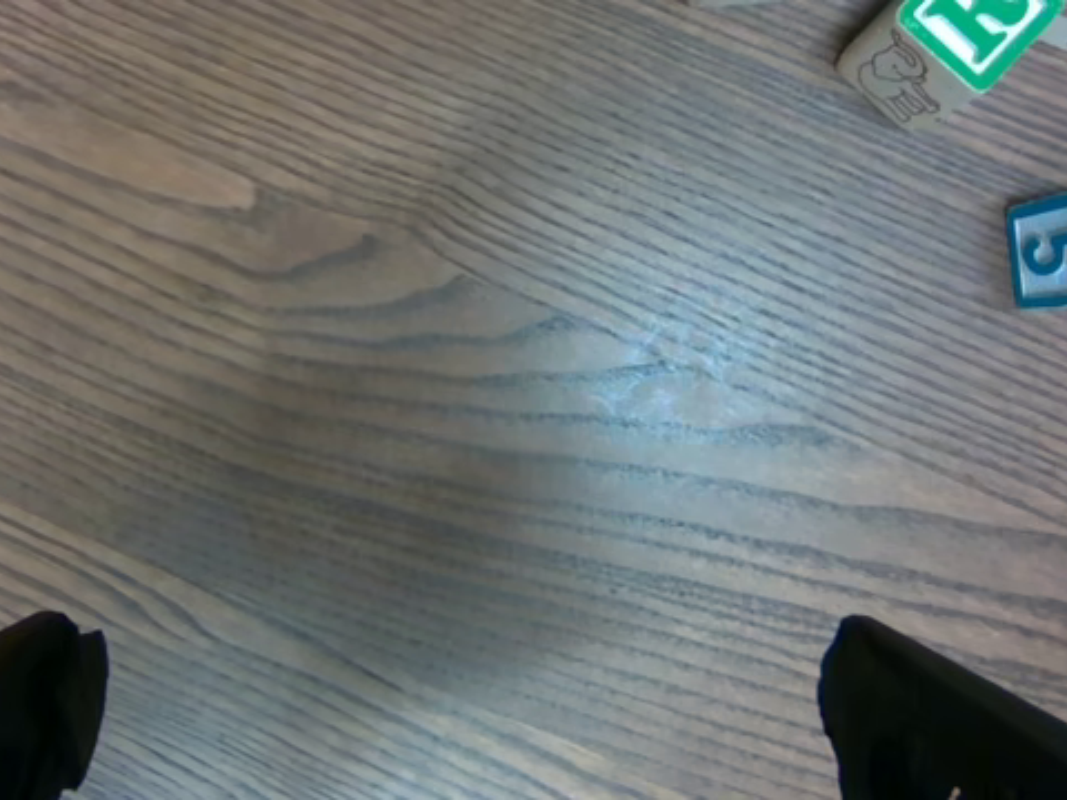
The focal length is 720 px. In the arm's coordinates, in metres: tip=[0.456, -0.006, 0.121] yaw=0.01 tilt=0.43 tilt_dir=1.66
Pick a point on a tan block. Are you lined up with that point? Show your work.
Tan block: pixel (890, 67)
Spot straight below the gripper: (447, 501)
Gap right in the picture ≈ 0.117 m
Gap up in the picture ≈ 0.122 m
Picture right, in the arm's axes = (cos(yaw), sin(yaw)) = (cos(0.01), sin(0.01)) = (1.000, 0.010)
Picture up, in the arm's axes = (-sin(yaw), cos(yaw)) = (-0.010, 1.000)
Move = gap right × picture right + gap up × picture up = 0.117 × (1.000, 0.010) + 0.122 × (-0.010, 1.000) = (0.116, 0.123) m
New position = tip + move = (0.456, -0.006) + (0.116, 0.123) = (0.572, 0.117) m
Length of the move = √(0.116² + 0.123²) = 0.169 m
Lined up (within 0.02 m)? 0.169 ≥ 0.02, so no
